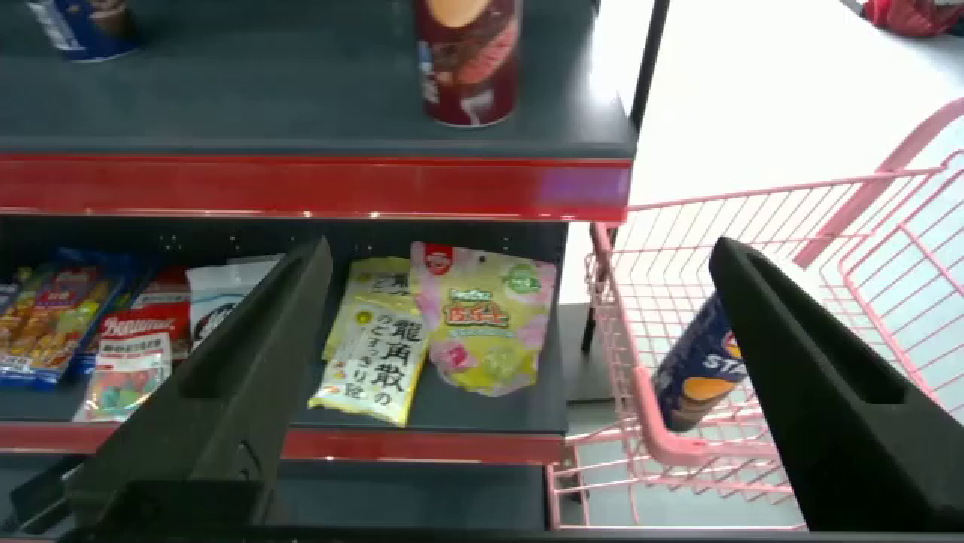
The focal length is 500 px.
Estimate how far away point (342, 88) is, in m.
0.378
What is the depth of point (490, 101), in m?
0.315
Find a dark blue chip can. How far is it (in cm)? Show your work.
Position in the image: (696, 374)
Endpoints: (675, 343), (726, 395)
Size in pixels = √((726 − 675)² + (395 − 343)²) = 73 px
Real size ≈ 6.6 cm
Distance from the camera = focal length × real size / size in pixels = 500 × 6.6 / 73 = 45.2 cm
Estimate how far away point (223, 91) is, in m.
0.377
